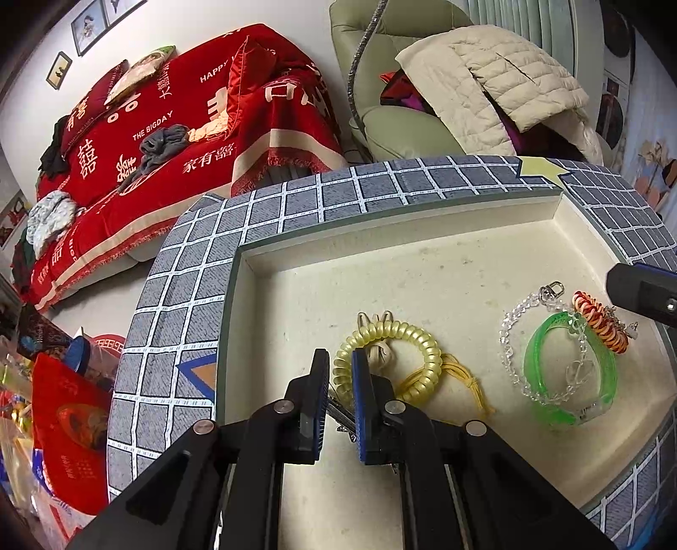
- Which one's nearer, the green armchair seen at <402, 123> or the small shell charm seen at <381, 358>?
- The nearer one is the small shell charm.
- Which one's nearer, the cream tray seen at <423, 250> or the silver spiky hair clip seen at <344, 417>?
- The nearer one is the silver spiky hair clip.
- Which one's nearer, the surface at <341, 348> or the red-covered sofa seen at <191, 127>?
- The nearer one is the surface at <341, 348>.
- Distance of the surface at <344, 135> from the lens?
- Maybe 119.9 cm.
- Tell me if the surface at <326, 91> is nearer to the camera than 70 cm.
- no
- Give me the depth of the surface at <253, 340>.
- Its depth is about 15.9 cm.
